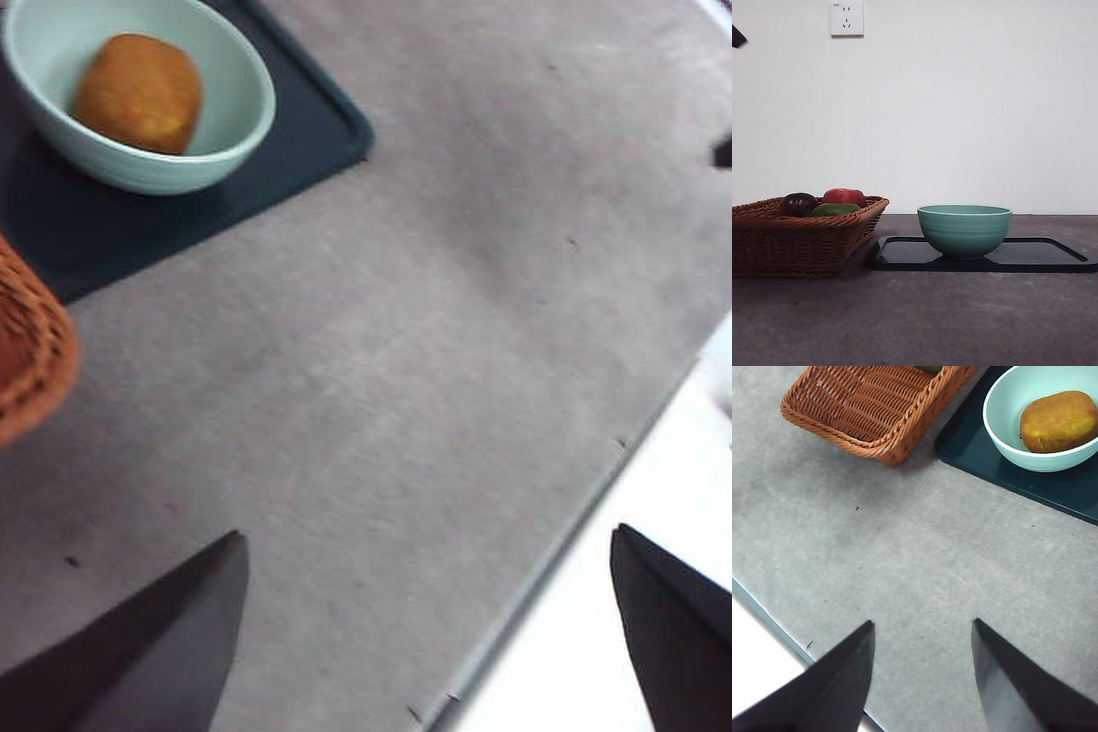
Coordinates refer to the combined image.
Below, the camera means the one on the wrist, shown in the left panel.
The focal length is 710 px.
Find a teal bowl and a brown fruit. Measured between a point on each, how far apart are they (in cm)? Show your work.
Teal bowl: at (240, 141), depth ≈ 37.1 cm
Brown fruit: at (139, 94), depth ≈ 34.7 cm
Difference across the image ≈ 4.5 cm
Depth difference = 37.1 − 34.7 = 2.4 cm
Straight-line distance = √(difference across the image² + depth difference²) = √(4.5² + 2.4²) = 5.1 cm
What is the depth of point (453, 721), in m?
0.327
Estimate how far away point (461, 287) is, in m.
0.457
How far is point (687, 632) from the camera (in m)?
0.091
